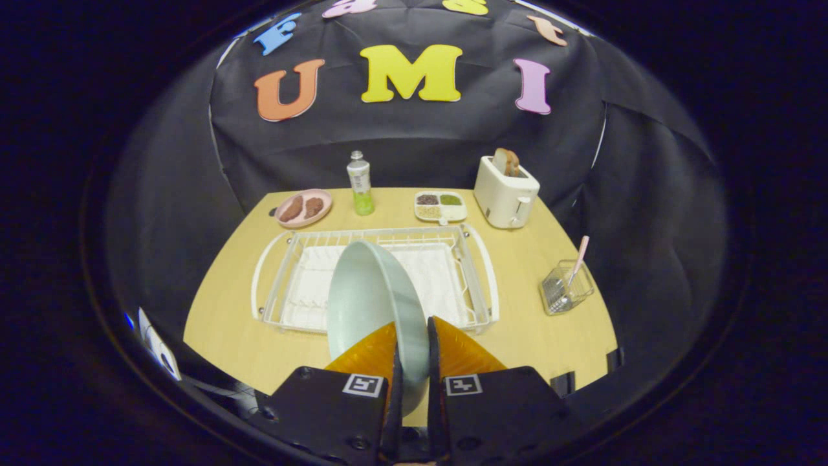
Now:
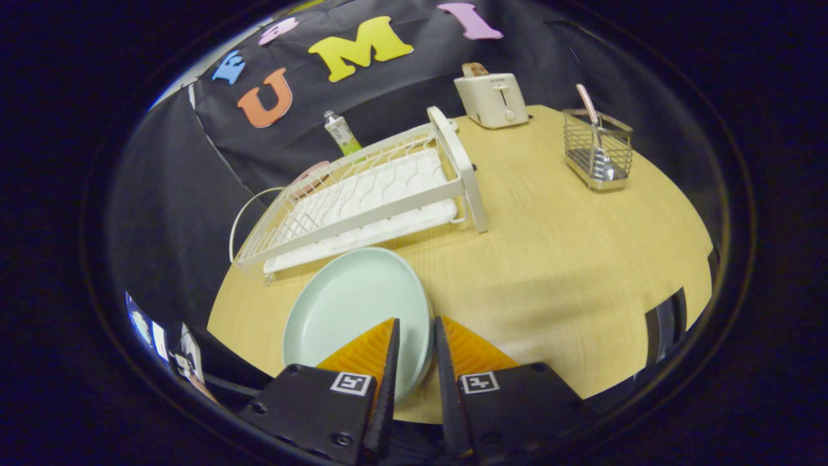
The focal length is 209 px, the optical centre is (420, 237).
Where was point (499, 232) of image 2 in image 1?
[483, 332]
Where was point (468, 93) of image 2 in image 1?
[491, 185]
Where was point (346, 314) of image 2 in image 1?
hidden
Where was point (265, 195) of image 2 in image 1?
[245, 194]
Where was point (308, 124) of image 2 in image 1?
[316, 138]
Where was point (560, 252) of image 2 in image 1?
[512, 348]
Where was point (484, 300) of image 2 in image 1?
hidden
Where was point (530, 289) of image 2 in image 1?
hidden
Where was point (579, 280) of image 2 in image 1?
[518, 364]
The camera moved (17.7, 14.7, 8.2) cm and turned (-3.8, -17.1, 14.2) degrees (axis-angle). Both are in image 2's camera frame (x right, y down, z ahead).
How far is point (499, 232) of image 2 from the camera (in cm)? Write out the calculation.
Same point in image 1: (483, 332)
Lens distortion: too large to triangulate
Depth by eye ≈ 22.2 cm
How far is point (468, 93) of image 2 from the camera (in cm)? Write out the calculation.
Same point in image 1: (491, 185)
Lens distortion: too large to triangulate
Depth by eye ≈ 39.0 cm
